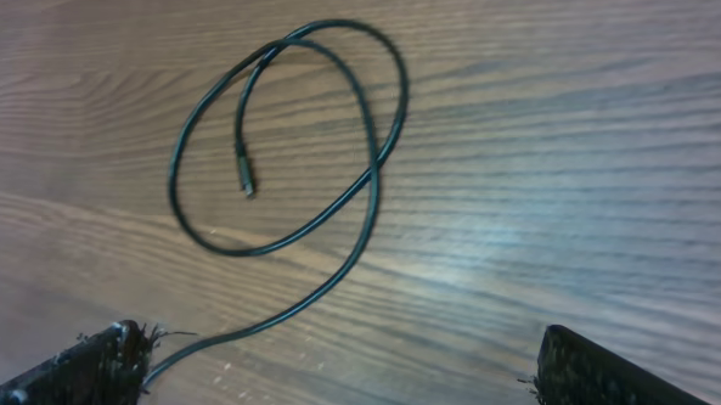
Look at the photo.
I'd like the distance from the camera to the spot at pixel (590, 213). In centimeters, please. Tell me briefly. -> From where the picture was taken, the spot at pixel (590, 213) is about 19.4 centimeters away.
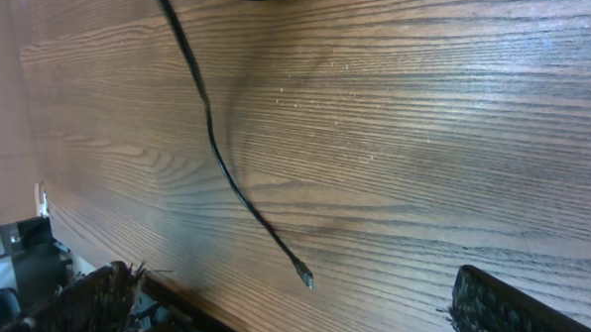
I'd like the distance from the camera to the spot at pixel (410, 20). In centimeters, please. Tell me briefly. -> From where the picture was taken, the spot at pixel (410, 20) is about 20.5 centimeters away.
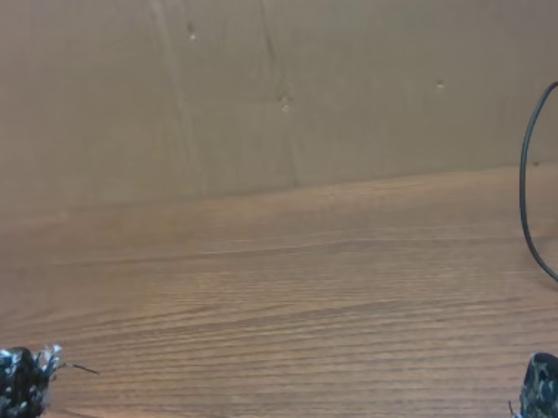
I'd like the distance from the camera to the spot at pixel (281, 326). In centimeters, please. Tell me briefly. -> From where the picture was taken, the spot at pixel (281, 326) is about 40.5 centimeters away.
